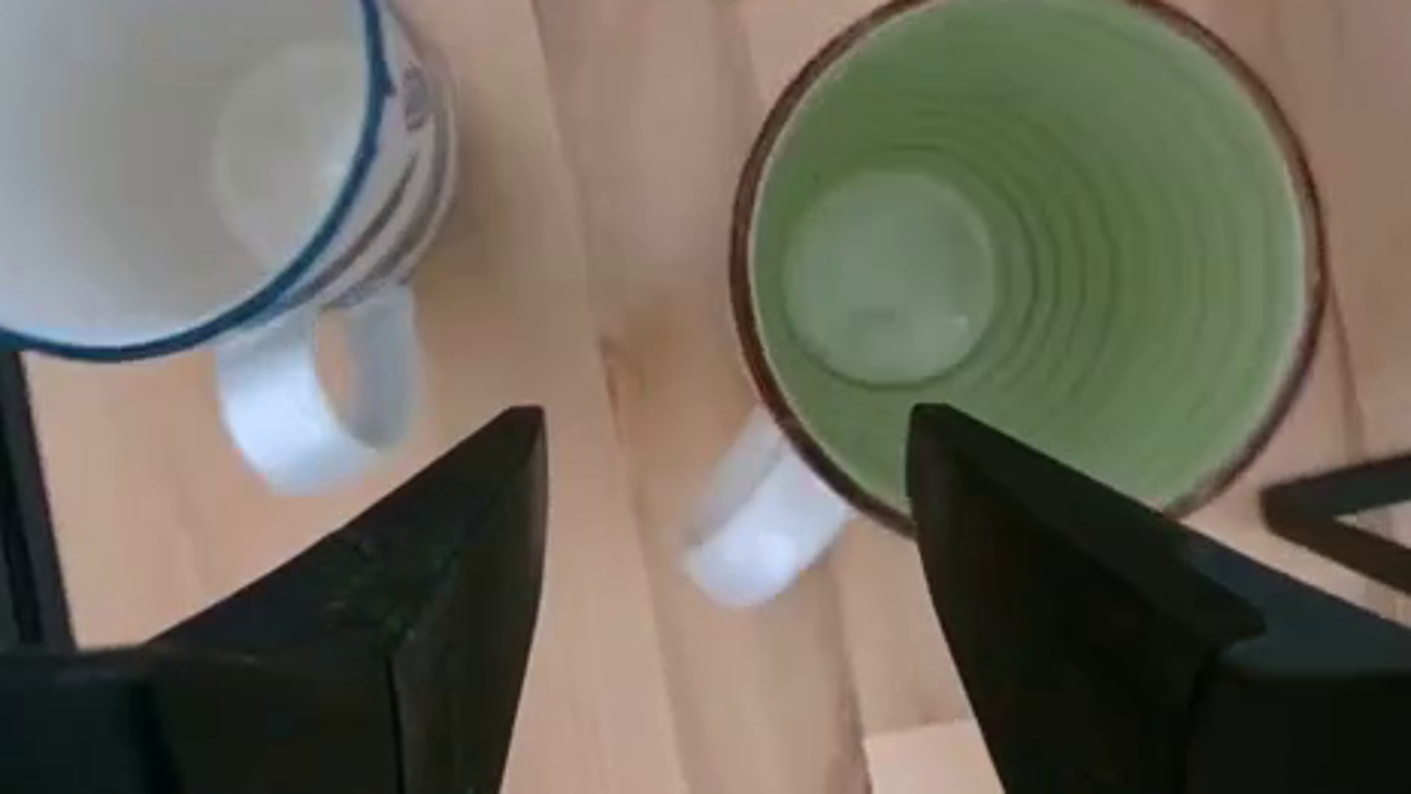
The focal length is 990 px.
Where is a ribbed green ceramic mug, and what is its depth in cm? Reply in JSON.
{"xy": [1027, 265], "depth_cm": 22.4}
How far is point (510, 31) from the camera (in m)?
0.251
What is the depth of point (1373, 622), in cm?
6.2
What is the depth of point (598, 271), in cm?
25.0
